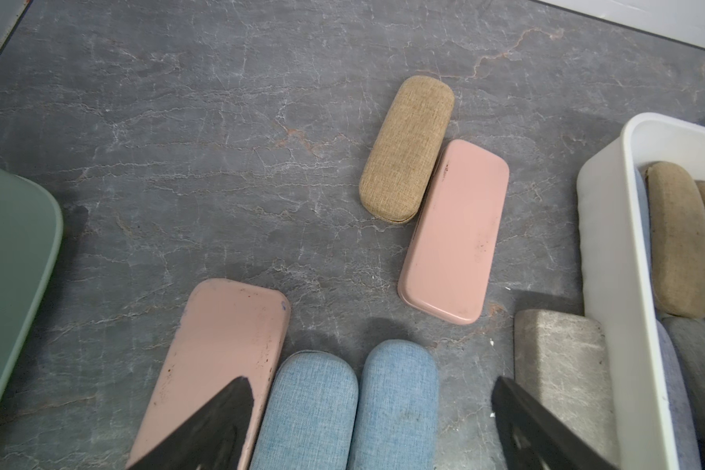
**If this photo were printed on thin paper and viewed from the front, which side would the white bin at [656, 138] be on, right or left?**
right

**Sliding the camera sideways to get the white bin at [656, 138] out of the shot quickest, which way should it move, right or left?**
left

